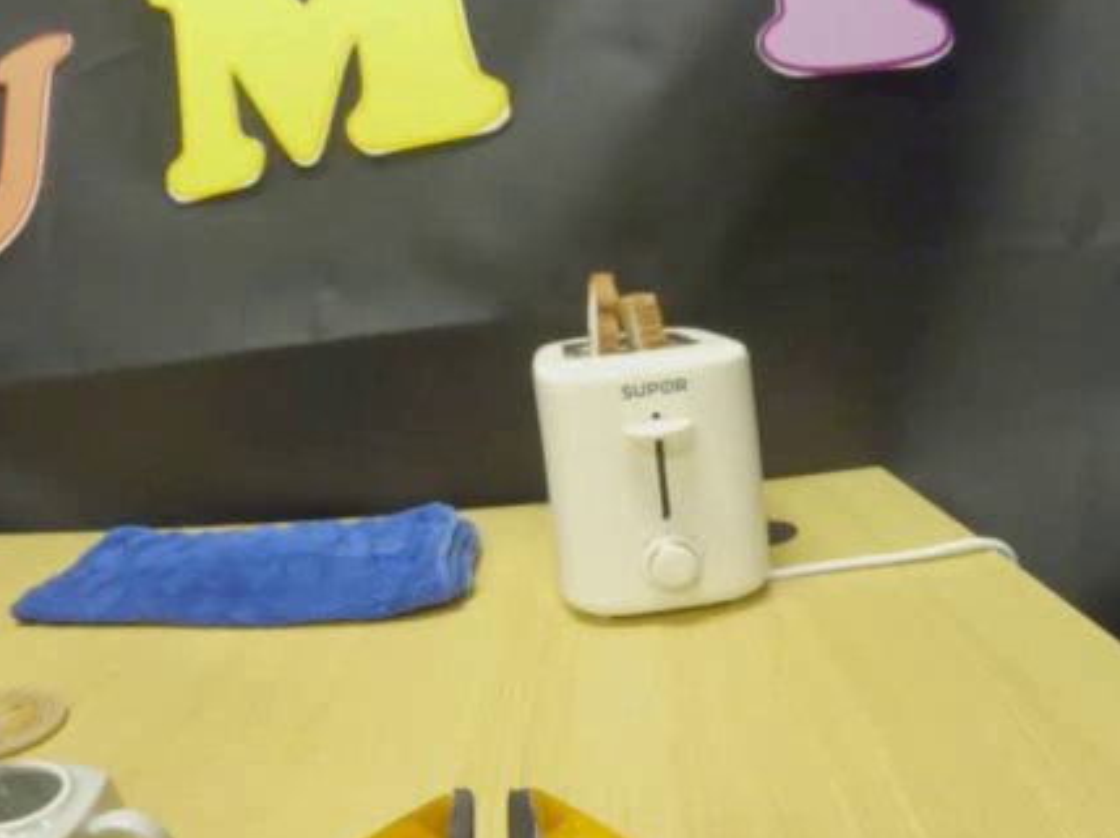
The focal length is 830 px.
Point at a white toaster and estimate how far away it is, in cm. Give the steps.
Pixel: (653, 439)
Endpoints: (549, 483), (757, 460)
Size in pixels = √((757 - 549)² + (483 - 460)²) = 209 px
Actual size ≈ 11.9 cm
Depth = focal length · actual size / size in pixels = 830 · 11.9 / 209 = 47.3 cm
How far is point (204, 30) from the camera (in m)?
0.725
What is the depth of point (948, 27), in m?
0.509
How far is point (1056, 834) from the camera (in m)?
0.207
